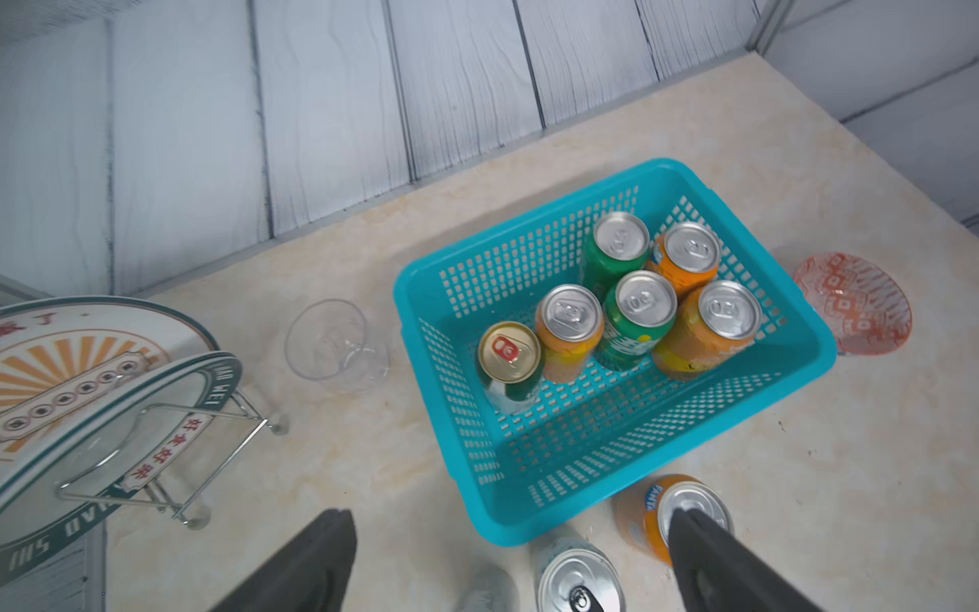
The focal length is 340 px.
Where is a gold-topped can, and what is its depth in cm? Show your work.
Pixel: (508, 353)
Edge pixels: (476, 368), (543, 368)
Span in pixels = 543 - 476 = 67 px
Physical span ≈ 5.7 cm
Distance from the camera = focal length · physical span / span in pixels = 340 · 5.7 / 67 = 28.9 cm
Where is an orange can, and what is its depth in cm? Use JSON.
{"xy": [719, 315], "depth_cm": 29.8}
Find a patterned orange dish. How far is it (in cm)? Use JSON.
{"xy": [851, 291], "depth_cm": 39.4}
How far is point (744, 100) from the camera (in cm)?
55.6
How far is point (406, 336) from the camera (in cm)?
32.0
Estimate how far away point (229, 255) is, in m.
0.493
